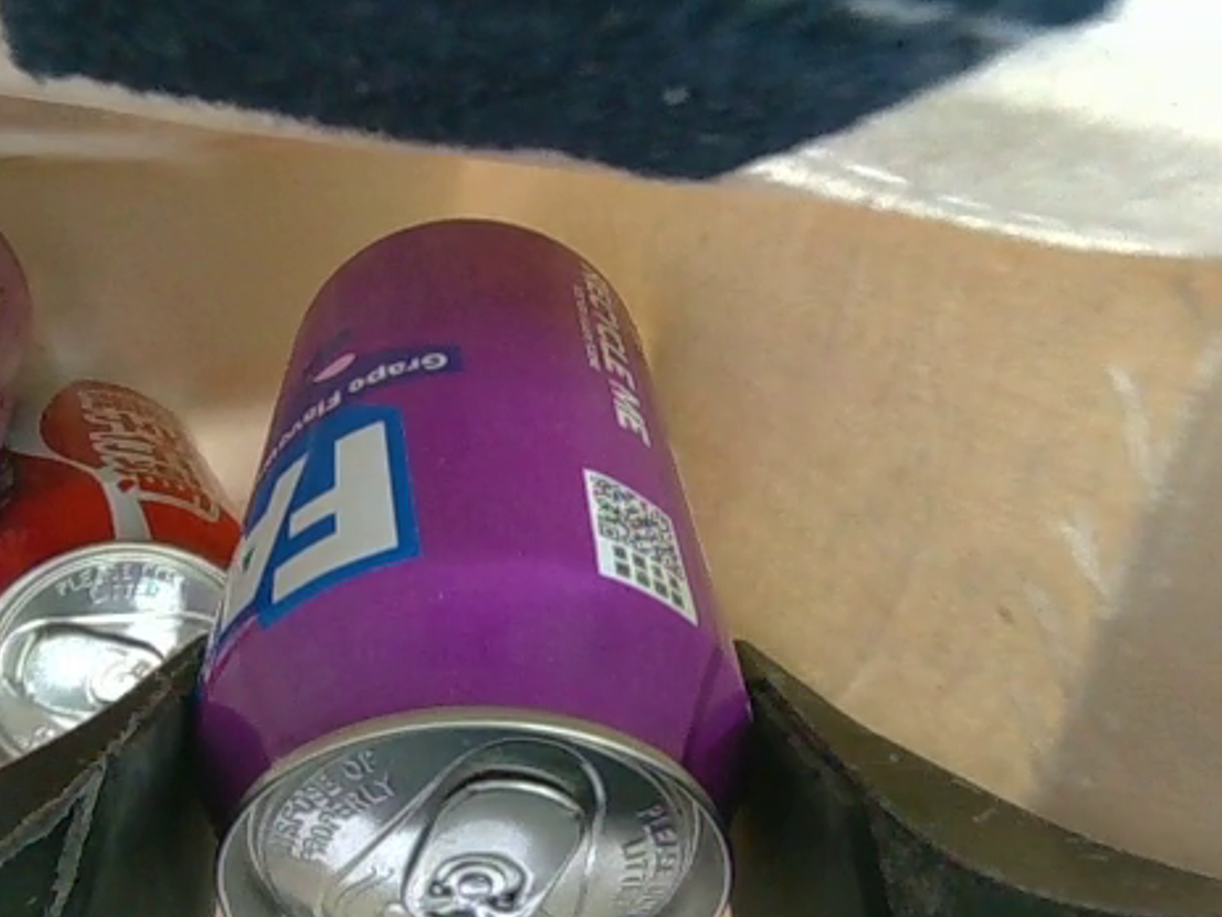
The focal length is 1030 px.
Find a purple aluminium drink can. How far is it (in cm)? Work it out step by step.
Position in the image: (462, 509)
Edges: (217, 623), (717, 623)
Span in the image = 717 - 217 = 500 px
Physical span ≈ 5.5 cm
Distance = focal length * physical span / span in the image = 1030 * 5.5 / 500 = 11.3 cm
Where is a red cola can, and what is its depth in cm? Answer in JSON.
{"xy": [80, 628], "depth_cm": 17.9}
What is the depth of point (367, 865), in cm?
10.6
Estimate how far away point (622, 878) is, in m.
0.109
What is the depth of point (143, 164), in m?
0.247
